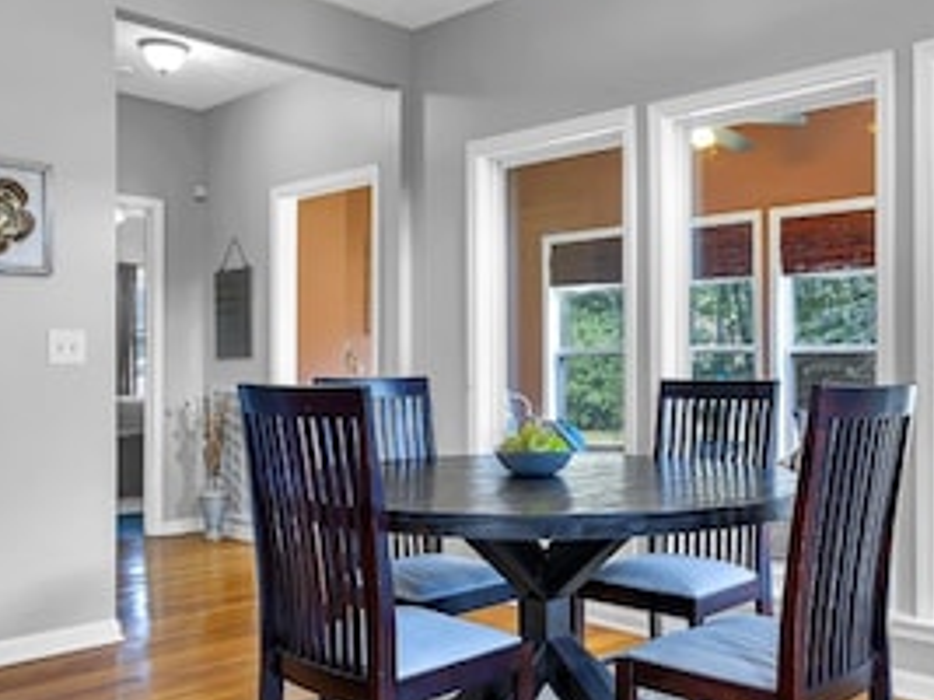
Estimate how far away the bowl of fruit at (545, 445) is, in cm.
252.0
